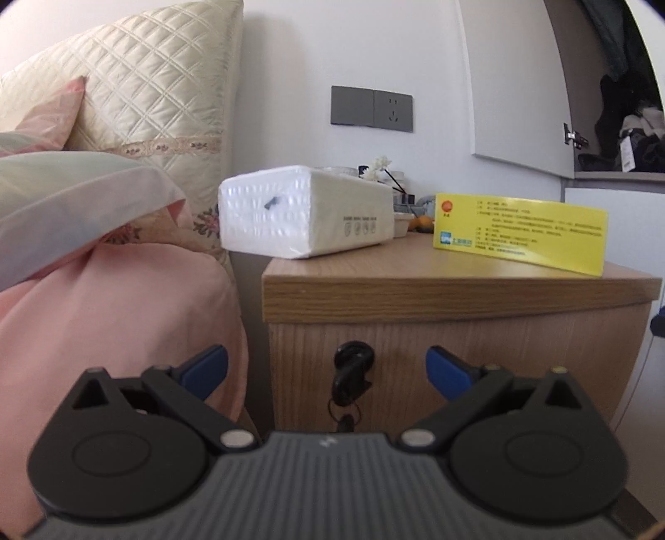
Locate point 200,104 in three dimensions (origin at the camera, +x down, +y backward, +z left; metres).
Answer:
(-0.266, -0.393, 0.201)

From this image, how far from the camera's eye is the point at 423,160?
0.58 meters

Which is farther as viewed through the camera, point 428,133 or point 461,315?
point 428,133

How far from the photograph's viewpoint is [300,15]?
0.47 meters

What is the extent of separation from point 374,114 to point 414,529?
24.82 inches

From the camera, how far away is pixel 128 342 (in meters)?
0.16

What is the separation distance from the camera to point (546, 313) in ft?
0.57

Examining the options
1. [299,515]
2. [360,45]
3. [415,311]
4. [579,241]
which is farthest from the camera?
[360,45]

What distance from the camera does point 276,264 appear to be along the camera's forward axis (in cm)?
17.1

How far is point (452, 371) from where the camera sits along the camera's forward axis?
0.11 meters

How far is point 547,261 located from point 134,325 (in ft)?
1.00

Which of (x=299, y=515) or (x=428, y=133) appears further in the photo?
(x=428, y=133)

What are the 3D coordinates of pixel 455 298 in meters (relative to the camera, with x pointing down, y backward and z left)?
(0.012, -0.156, -0.068)

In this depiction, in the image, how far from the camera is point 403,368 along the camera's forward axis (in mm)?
172

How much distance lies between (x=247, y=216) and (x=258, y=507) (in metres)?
0.19

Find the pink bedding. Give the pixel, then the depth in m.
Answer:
[115,315], 0.165 m

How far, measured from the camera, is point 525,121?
1.828ft

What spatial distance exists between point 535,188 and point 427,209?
1.216ft
